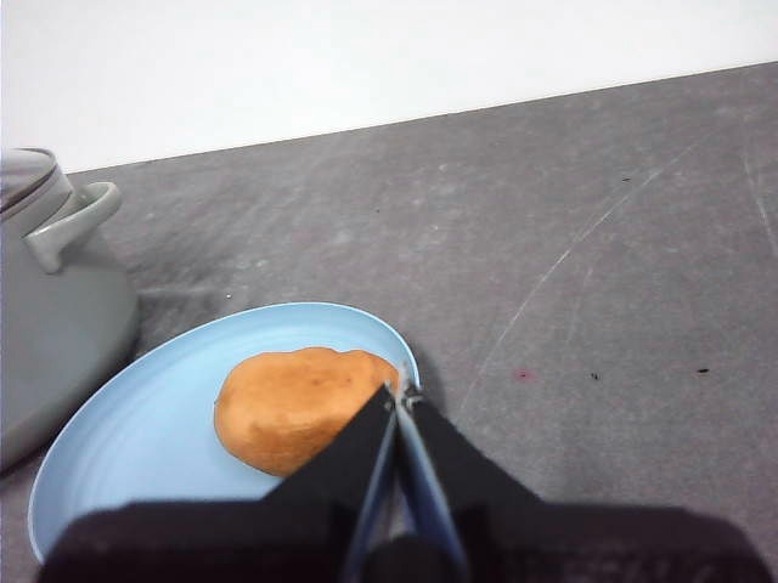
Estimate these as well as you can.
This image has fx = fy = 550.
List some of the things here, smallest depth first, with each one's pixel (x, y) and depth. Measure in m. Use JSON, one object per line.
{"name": "orange bread roll", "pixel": [274, 412], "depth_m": 0.244}
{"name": "light blue plate", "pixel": [147, 434], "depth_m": 0.317}
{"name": "gray pot", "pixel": [69, 310], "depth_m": 0.320}

